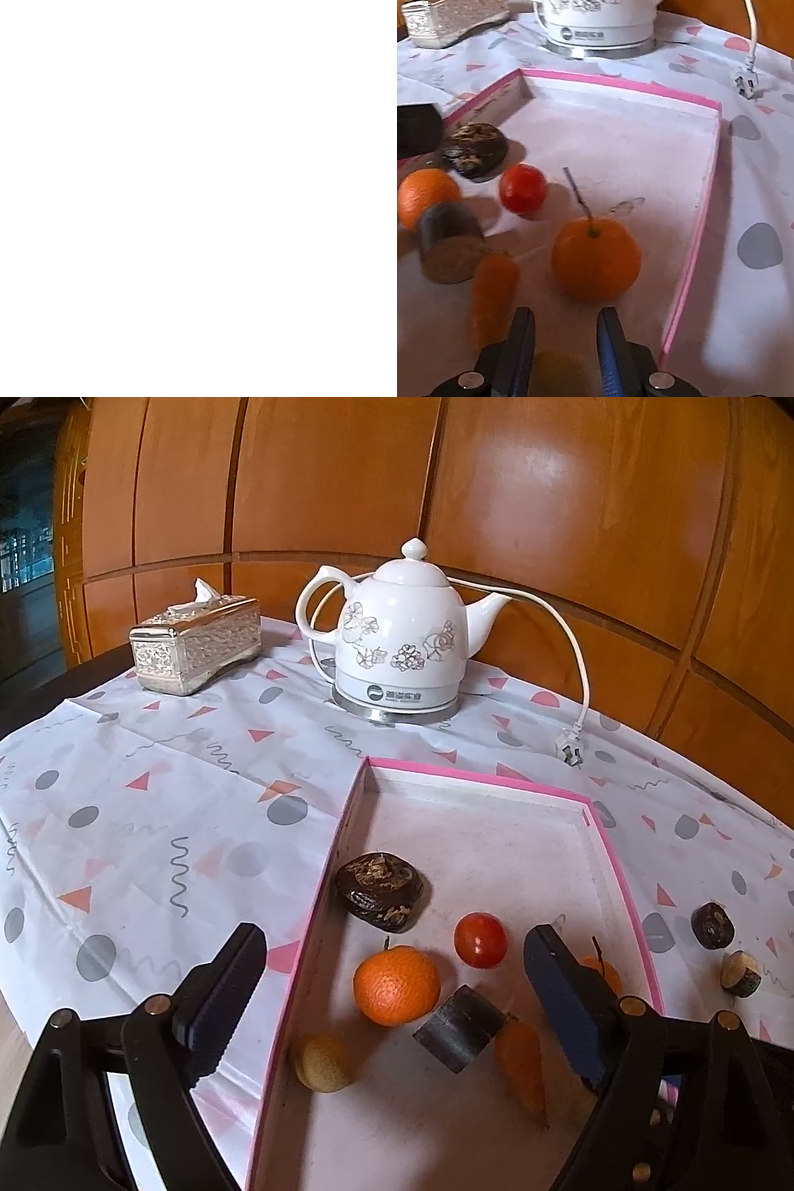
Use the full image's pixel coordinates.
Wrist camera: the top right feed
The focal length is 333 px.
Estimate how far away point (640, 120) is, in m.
0.259
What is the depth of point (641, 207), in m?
0.195
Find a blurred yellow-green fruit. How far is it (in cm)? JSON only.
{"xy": [559, 383], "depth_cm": 11.4}
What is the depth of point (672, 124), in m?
0.250
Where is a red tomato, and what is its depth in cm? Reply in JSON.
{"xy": [522, 189], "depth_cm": 18.1}
